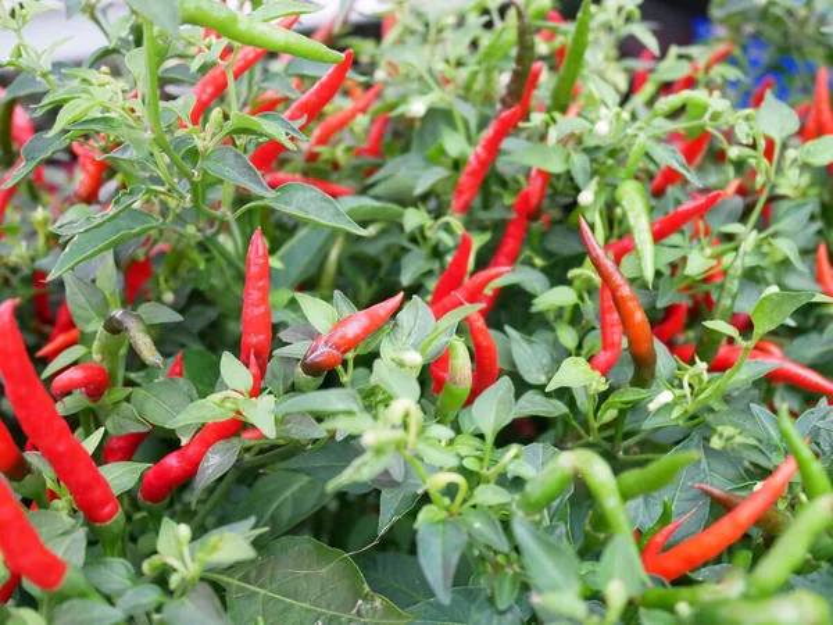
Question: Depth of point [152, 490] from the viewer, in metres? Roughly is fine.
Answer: Roughly 0.42 m.

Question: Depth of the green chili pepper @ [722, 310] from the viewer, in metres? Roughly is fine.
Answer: Roughly 0.46 m.

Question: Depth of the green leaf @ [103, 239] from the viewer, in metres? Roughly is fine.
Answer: Roughly 0.41 m.

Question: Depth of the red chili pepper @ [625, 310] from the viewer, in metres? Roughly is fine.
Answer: Roughly 0.42 m.

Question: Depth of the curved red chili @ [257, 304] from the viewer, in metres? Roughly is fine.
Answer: Roughly 0.41 m.

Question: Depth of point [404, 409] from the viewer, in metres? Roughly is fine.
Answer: Roughly 0.33 m.

